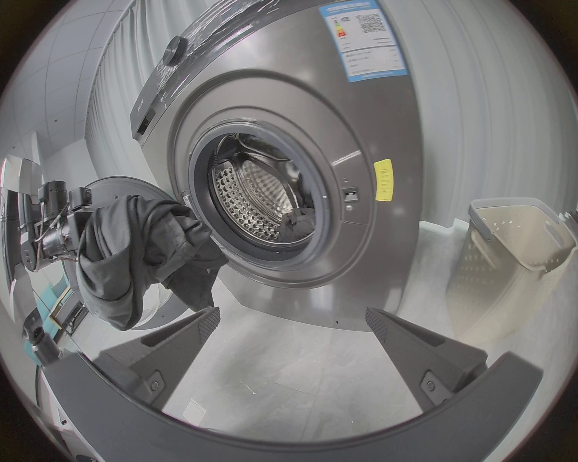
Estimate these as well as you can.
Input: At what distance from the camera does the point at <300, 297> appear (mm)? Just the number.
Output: 407
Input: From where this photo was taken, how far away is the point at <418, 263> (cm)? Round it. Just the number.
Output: 55
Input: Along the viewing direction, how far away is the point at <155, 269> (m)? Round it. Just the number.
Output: 0.16
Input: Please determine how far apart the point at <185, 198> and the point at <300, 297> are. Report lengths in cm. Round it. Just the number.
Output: 40
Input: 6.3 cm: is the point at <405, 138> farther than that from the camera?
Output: Yes.
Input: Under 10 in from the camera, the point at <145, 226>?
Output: Yes.
